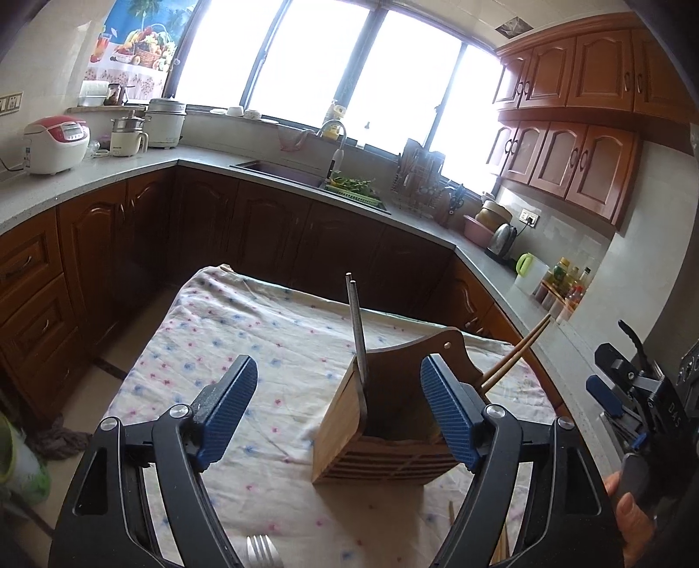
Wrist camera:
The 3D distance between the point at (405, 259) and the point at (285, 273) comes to 59 centimeters.
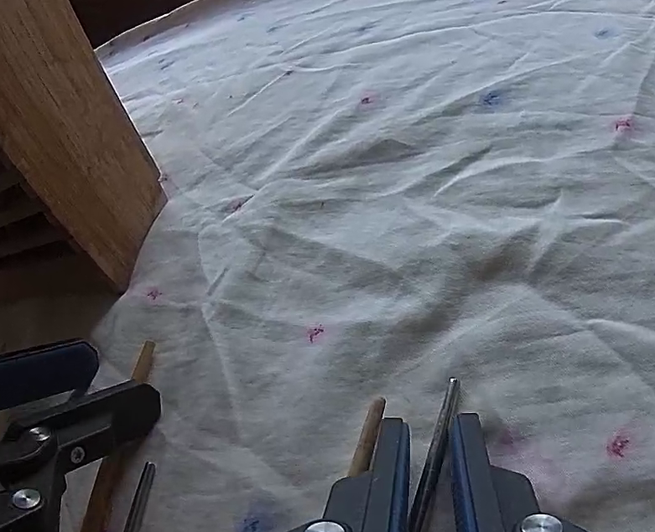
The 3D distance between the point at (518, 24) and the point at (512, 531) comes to 25 centimeters.
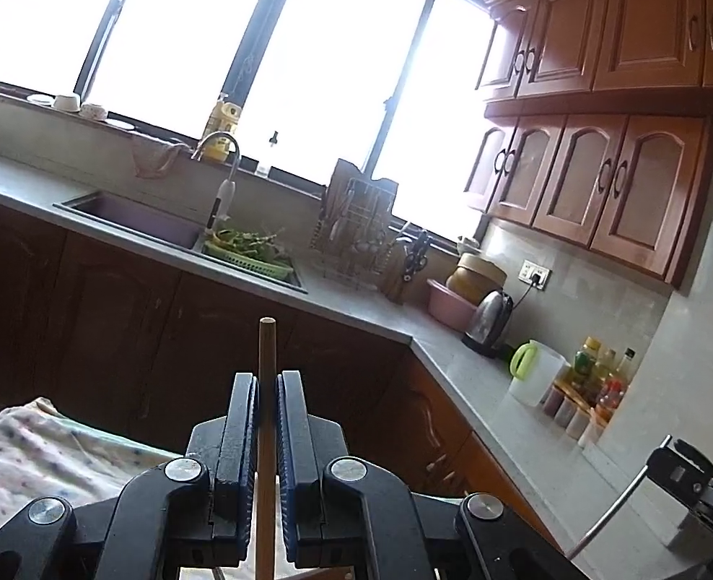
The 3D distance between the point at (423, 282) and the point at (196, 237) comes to 92 centimeters.
